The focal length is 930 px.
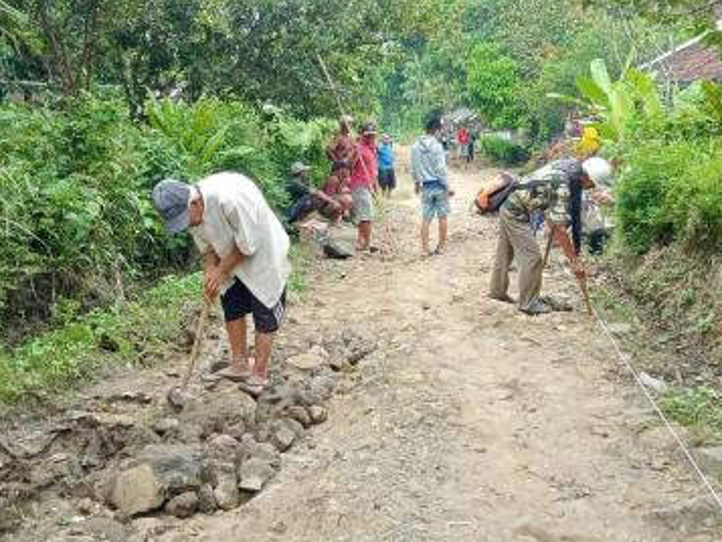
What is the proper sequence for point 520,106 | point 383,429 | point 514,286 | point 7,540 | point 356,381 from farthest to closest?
point 520,106
point 514,286
point 356,381
point 383,429
point 7,540

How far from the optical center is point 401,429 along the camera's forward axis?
5246mm

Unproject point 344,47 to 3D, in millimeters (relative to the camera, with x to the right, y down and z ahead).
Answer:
(-208, -2943, 12246)

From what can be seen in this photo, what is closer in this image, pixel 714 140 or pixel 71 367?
pixel 71 367

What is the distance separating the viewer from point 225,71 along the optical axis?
11.8 meters

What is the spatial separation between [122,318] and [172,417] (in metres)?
1.92

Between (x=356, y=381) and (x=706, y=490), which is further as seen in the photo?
(x=356, y=381)

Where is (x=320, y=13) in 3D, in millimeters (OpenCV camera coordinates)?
(-496, -3191, 11526)

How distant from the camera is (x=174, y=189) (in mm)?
5472

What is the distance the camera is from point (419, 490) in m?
4.53

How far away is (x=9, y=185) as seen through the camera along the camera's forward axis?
6.87m

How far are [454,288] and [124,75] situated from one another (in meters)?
5.53

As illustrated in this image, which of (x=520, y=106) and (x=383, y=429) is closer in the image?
(x=383, y=429)

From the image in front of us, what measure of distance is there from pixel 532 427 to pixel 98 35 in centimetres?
749

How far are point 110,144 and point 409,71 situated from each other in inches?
1410

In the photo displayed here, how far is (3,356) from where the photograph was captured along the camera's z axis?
6211 mm

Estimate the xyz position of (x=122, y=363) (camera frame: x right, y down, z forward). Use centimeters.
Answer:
(-169, 65, 667)

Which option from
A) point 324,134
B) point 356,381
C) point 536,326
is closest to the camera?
point 356,381

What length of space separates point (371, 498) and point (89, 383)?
8.81ft

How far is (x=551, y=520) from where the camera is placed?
433cm

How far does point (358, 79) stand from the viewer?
13864 millimetres

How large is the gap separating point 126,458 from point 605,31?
1731cm

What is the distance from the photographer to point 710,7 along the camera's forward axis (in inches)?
231
